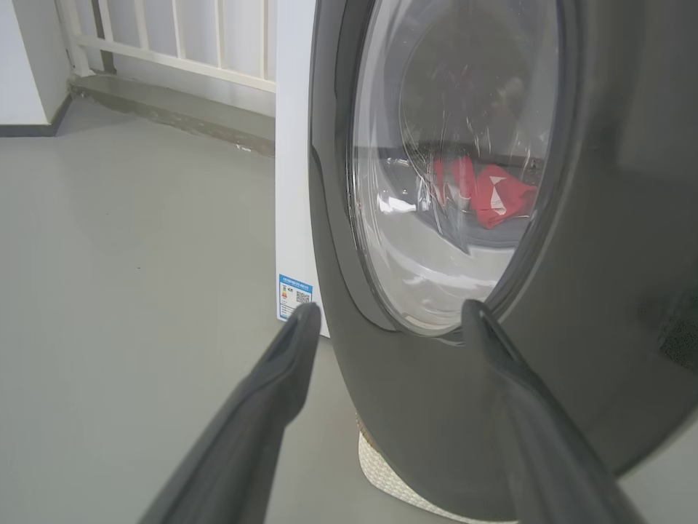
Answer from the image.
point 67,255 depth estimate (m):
0.80
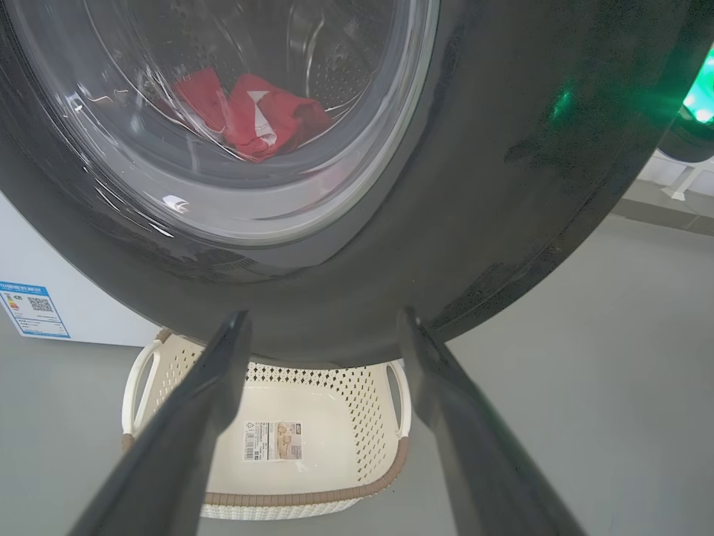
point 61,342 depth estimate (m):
0.48
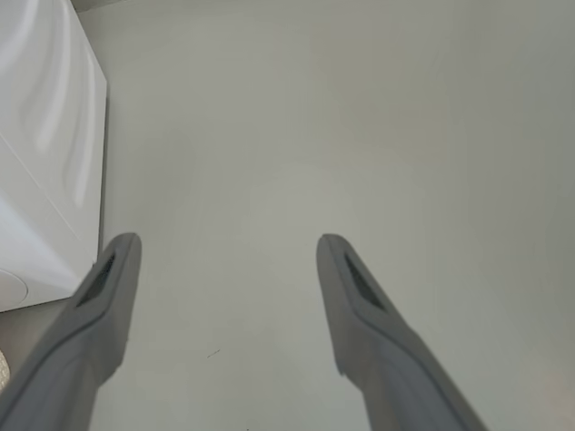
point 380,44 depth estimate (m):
0.64
